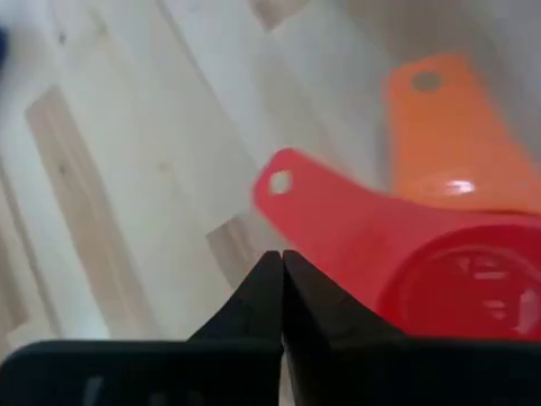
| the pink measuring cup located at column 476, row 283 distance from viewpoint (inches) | 4.9 |
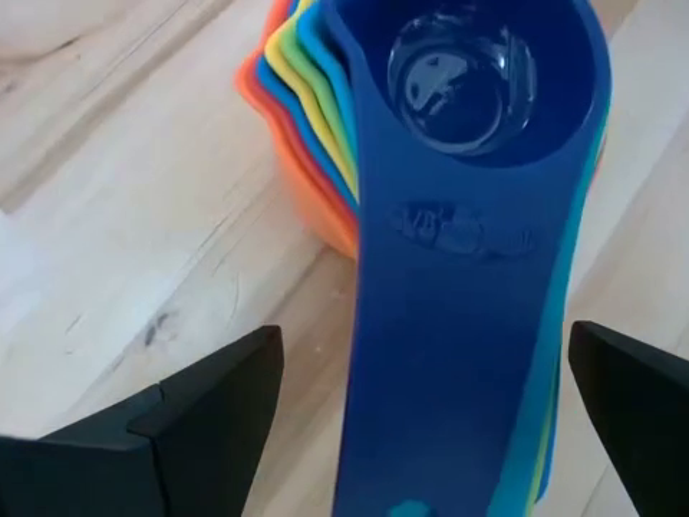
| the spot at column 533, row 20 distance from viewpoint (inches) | 3.6 |
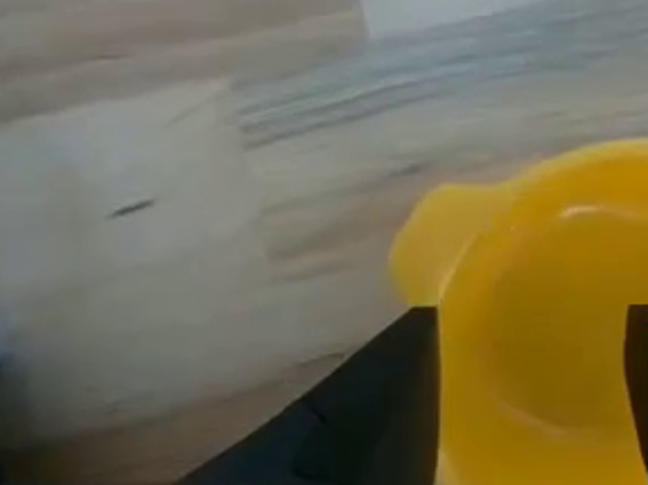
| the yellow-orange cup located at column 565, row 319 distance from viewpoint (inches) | 5.3 |
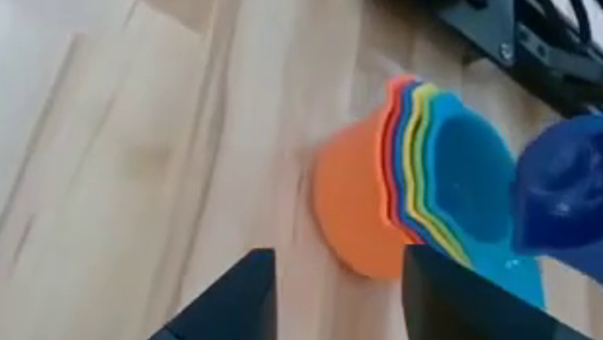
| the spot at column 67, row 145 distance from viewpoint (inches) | 9.0 |
